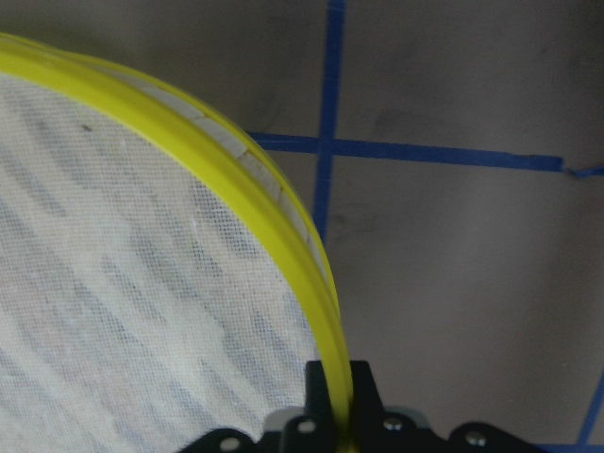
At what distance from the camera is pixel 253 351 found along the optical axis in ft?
0.605

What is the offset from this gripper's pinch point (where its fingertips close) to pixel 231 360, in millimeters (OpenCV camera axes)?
(-43, 0, 30)

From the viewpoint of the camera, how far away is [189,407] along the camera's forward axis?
0.672 ft

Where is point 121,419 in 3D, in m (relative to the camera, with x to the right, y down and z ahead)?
(-0.089, 0.094, 0.214)

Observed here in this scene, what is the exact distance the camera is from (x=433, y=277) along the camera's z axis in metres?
0.302

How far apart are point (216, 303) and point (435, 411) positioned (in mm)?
236

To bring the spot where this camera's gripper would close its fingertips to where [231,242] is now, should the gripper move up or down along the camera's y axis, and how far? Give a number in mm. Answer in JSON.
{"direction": "up", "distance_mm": 51}

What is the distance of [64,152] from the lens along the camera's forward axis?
0.182m

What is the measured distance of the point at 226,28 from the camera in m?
0.245

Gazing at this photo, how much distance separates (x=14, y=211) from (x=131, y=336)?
2.96 inches

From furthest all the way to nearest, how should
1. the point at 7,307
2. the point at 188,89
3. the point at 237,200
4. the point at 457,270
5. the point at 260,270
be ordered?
the point at 457,270, the point at 188,89, the point at 7,307, the point at 260,270, the point at 237,200

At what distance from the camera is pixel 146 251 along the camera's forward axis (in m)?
0.193

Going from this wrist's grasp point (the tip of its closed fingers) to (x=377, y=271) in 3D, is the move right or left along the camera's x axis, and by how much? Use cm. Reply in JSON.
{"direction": "right", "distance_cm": 3.9}

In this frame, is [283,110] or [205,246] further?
[283,110]

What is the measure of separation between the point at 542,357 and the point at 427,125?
20.0cm

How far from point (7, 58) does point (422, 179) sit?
224 mm

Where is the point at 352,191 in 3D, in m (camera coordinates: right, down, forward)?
(0.031, -0.023, 0.279)

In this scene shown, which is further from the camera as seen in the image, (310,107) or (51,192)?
(310,107)

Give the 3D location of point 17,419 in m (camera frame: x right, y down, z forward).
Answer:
(-0.140, 0.094, 0.213)

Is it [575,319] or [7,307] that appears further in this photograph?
[575,319]

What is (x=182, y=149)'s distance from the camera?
11.2cm

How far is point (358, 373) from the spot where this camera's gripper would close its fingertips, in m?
0.017

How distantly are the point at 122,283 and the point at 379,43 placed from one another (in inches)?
7.40

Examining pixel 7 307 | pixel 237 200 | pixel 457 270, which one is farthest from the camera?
pixel 457 270

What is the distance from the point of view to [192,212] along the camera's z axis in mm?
178

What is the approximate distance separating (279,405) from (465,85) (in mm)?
205

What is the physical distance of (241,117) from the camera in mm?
262
